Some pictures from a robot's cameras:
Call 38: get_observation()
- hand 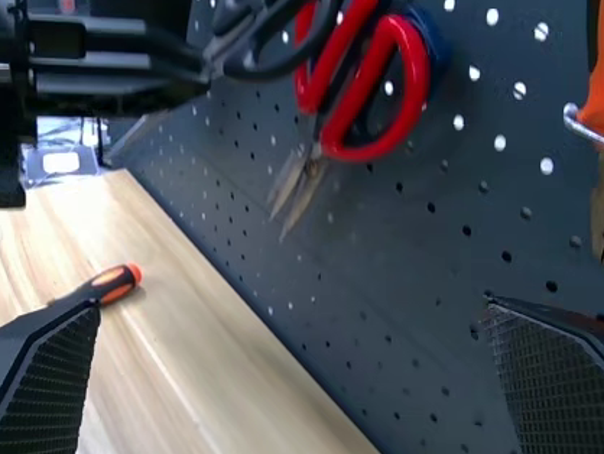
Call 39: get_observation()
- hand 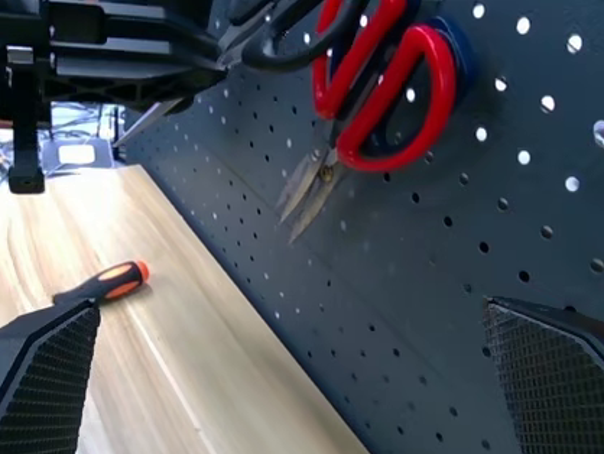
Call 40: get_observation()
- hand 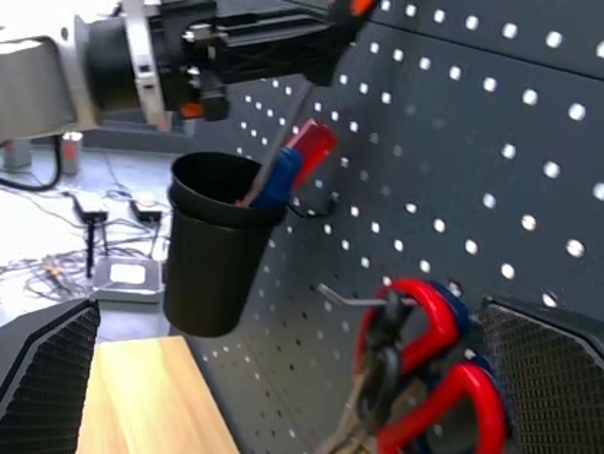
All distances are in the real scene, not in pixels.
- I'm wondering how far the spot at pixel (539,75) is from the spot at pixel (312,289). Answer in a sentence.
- The spot at pixel (312,289) and the spot at pixel (539,75) are 8.0 inches apart.
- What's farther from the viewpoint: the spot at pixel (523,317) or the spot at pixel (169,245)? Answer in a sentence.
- Of the pair the spot at pixel (523,317) and the spot at pixel (169,245), the one farther out is the spot at pixel (169,245).
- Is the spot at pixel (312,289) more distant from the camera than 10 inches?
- Yes.
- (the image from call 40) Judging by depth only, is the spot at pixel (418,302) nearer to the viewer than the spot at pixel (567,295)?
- No.
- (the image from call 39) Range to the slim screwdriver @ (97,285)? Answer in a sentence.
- Seen from the camera, the slim screwdriver @ (97,285) lies at a depth of 18.3 inches.
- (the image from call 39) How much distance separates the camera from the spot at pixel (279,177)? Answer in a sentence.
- The distance between the lens and the spot at pixel (279,177) is 16.4 inches.
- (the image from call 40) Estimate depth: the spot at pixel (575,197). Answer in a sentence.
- From the lens, the spot at pixel (575,197) is about 8.9 inches away.
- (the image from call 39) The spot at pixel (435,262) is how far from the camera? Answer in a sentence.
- The distance from the camera to the spot at pixel (435,262) is 12.0 inches.
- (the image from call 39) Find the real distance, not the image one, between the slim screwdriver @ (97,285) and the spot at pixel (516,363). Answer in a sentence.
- As the crow flies, the slim screwdriver @ (97,285) to the spot at pixel (516,363) is 16.6 inches.
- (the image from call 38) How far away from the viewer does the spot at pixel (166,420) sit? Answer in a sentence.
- The spot at pixel (166,420) is at a depth of 15.3 inches.
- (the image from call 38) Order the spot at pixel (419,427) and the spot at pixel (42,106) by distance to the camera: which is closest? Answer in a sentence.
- Between the spot at pixel (419,427) and the spot at pixel (42,106), the lens is nearest to the spot at pixel (42,106).
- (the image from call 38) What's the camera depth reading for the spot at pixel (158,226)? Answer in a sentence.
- In camera coordinates, the spot at pixel (158,226) has a depth of 22.8 inches.
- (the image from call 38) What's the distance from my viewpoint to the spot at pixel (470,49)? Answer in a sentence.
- The image puts the spot at pixel (470,49) at a depth of 9.8 inches.
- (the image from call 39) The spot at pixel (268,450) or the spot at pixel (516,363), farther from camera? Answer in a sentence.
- Of the pair the spot at pixel (268,450) and the spot at pixel (516,363), the one farther out is the spot at pixel (268,450).
